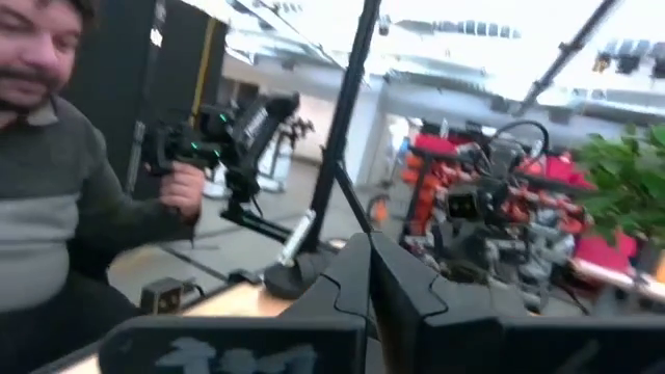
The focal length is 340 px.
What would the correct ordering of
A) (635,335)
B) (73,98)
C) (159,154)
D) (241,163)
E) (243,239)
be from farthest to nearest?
1. (243,239)
2. (73,98)
3. (241,163)
4. (159,154)
5. (635,335)

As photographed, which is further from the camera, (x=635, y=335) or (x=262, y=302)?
(x=262, y=302)

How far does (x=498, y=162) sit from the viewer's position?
703mm

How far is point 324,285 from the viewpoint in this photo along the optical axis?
0.07m

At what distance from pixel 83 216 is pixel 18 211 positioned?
16.8 cm

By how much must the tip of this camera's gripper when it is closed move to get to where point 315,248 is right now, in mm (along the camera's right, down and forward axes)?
(-55, 127, 707)

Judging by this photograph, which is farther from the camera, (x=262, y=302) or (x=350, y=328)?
(x=262, y=302)

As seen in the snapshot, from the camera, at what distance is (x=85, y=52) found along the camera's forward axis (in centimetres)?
168.4

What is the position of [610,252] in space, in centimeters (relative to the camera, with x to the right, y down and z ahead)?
(155.4, 36.2, 186.5)

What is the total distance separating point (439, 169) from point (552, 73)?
1.69 meters

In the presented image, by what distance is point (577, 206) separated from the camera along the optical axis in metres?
1.85

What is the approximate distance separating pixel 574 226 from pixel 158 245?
2639 millimetres

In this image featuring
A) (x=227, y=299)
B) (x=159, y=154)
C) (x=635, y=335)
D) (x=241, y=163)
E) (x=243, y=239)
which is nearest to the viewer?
(x=635, y=335)

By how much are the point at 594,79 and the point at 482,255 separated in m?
4.08

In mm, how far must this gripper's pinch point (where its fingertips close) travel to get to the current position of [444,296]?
47

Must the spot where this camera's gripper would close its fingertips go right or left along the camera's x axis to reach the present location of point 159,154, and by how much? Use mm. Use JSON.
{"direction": "left", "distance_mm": 366}

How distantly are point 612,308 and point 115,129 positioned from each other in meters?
3.13

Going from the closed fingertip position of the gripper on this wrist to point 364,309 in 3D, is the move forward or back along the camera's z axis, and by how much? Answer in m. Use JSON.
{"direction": "back", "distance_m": 0.049}

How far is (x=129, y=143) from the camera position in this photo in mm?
1976

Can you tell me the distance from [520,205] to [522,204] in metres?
0.01

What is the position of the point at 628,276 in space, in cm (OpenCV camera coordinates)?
(163.8, 49.1, 184.8)

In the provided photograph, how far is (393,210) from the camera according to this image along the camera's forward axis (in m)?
2.72

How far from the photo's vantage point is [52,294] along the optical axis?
678mm

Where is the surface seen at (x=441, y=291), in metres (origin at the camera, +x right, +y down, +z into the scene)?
(0.021, 0.020, 0.065)

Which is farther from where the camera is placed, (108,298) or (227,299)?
(108,298)

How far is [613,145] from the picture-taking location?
1.550 ft

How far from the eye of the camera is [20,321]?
59.3 cm
